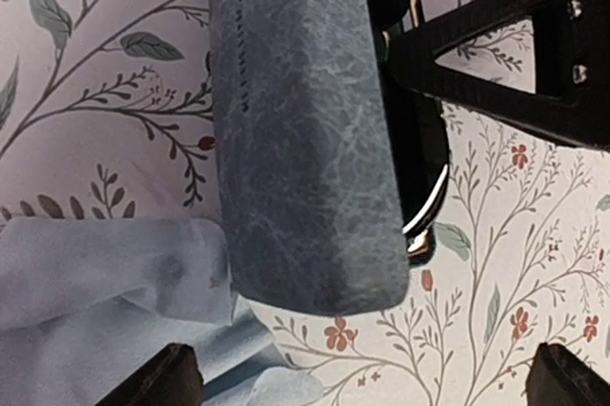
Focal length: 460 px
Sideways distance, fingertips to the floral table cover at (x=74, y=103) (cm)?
9.6 cm to the left.
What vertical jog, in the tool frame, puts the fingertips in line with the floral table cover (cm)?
4.2 cm up.
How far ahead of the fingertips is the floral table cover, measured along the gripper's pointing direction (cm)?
About 6.0 cm.
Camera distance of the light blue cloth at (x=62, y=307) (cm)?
About 11.3 cm.
